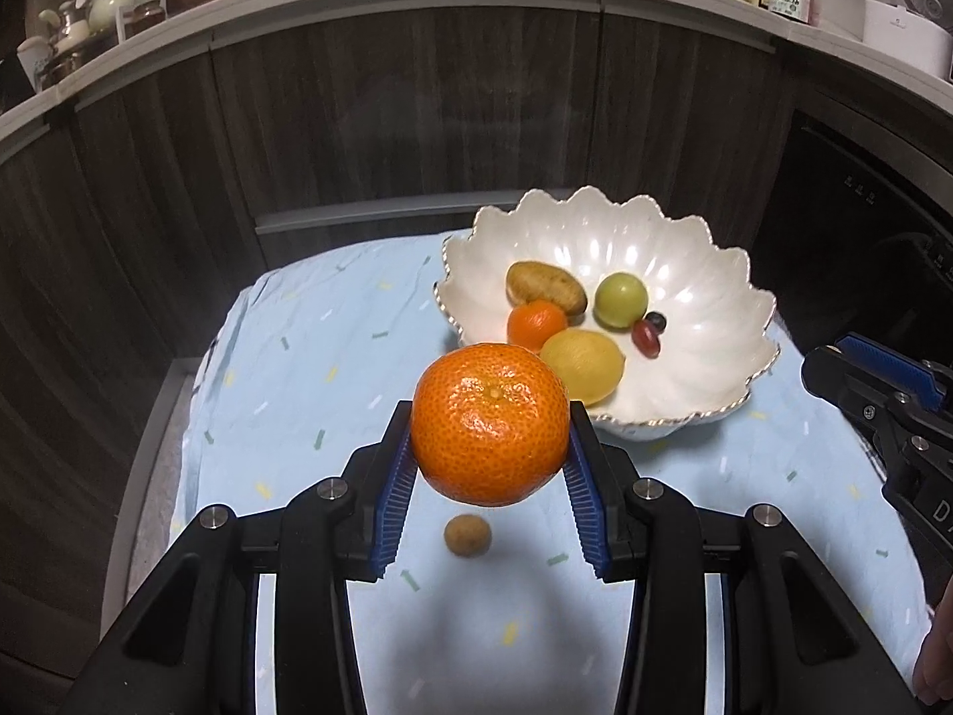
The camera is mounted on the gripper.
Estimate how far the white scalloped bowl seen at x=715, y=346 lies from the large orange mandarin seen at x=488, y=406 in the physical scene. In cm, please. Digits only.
29.9

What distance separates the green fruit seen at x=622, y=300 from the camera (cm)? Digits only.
33.0

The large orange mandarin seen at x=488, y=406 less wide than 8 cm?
Yes.

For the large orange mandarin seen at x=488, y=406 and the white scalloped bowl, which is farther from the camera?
white scalloped bowl

